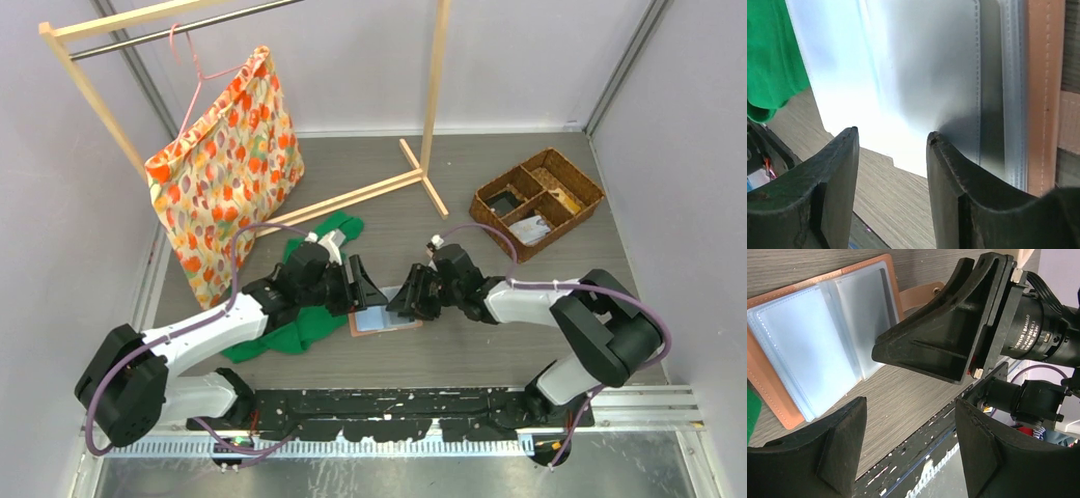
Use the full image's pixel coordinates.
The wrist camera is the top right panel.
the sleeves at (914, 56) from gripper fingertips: 4 centimetres.
